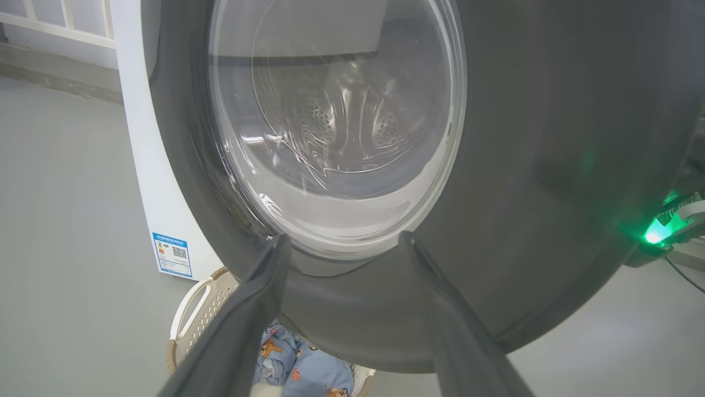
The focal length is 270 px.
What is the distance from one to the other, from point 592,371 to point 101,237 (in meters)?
1.20

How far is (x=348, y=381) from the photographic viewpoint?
41.7 cm

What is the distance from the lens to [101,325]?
455 millimetres

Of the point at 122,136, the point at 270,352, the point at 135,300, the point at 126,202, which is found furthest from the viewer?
the point at 122,136

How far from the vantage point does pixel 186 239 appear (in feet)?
1.61

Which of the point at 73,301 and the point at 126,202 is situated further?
the point at 126,202

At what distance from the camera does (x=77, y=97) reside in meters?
1.07

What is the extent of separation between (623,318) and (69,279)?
142.4 cm

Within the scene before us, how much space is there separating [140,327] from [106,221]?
0.32m

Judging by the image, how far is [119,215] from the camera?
0.66 m

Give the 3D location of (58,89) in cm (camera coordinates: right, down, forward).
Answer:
(-121.4, -41.8, 105.0)

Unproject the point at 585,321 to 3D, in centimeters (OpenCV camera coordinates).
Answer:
(66.8, 37.5, 74.2)

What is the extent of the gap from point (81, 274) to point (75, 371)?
20.4cm

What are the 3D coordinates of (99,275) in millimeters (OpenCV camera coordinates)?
(-508, 172, 525)

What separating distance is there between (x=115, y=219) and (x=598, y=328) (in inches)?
51.90

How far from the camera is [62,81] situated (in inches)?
39.25

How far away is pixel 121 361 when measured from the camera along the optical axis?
42.0 centimetres

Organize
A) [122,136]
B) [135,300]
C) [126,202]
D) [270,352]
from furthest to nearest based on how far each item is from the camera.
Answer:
[122,136] → [126,202] → [135,300] → [270,352]

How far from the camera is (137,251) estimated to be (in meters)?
0.59

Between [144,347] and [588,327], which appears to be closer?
[144,347]

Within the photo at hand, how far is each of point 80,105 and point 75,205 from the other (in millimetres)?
695

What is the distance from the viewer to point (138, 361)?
1.406ft

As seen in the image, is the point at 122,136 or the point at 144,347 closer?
the point at 144,347
